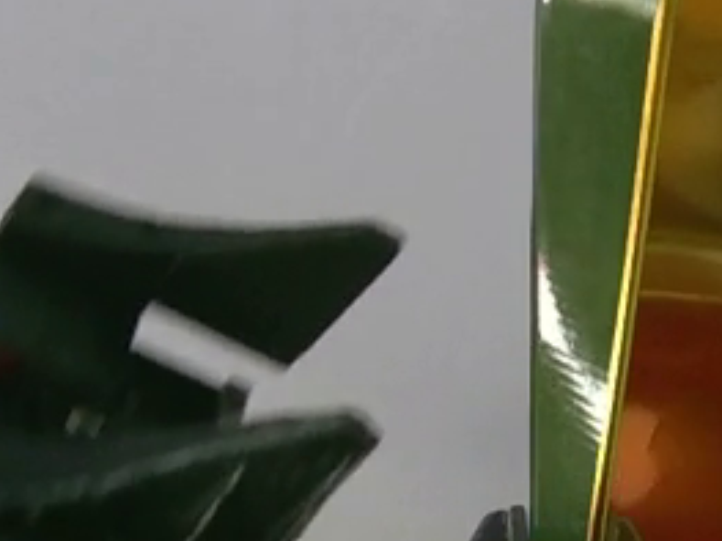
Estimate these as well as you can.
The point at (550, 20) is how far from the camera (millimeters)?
About 97 mm.

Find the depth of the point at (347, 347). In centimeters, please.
About 85.2 cm.

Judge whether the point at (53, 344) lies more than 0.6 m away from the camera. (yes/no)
No.

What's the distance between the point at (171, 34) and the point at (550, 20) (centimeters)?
About 71.2 cm.

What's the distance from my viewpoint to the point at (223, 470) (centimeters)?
About 29.9 cm.

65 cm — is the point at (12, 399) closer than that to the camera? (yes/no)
Yes.

